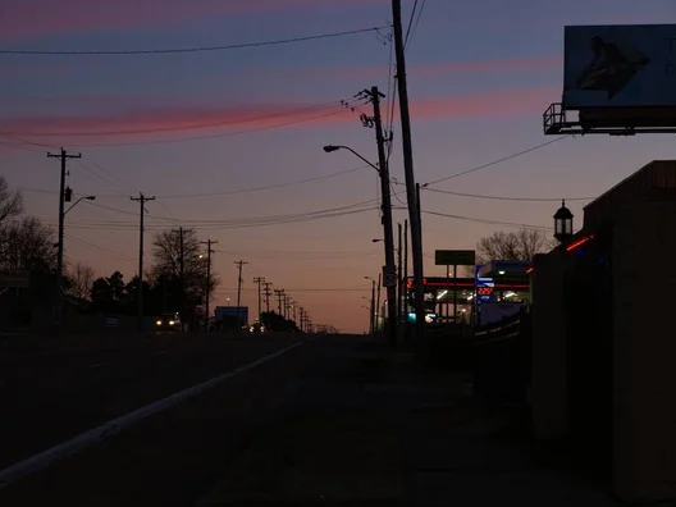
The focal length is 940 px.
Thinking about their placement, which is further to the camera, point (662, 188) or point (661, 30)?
point (661, 30)

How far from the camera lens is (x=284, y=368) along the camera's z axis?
1116 inches

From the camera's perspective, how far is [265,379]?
23.4 m

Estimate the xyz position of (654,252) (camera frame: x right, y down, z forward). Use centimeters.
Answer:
(258, -1, 771)

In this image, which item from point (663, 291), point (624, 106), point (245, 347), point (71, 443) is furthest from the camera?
point (245, 347)

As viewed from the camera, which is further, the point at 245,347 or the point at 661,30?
the point at 245,347

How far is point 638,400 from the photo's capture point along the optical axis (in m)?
7.62

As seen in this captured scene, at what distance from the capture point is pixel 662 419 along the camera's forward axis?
7588 mm

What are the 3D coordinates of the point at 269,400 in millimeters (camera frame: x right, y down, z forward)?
(-1309, 2801, 17974)

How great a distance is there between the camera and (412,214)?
2950 centimetres

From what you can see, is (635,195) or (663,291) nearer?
(663,291)

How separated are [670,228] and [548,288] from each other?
3426 millimetres

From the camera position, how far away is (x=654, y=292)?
304 inches

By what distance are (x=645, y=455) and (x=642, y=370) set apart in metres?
0.67

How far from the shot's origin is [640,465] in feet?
25.0

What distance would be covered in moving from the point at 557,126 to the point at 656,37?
4.72 m

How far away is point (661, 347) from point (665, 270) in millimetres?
623

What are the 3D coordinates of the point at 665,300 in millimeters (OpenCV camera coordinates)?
(2655, 379, 7700)

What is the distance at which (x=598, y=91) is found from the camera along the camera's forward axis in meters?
34.4

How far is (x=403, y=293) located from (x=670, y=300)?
65888mm

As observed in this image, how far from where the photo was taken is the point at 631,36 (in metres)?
34.7

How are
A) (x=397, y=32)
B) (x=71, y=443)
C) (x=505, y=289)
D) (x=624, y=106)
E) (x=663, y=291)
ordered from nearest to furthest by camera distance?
(x=663, y=291) < (x=71, y=443) < (x=397, y=32) < (x=624, y=106) < (x=505, y=289)

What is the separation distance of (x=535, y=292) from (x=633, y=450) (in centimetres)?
370
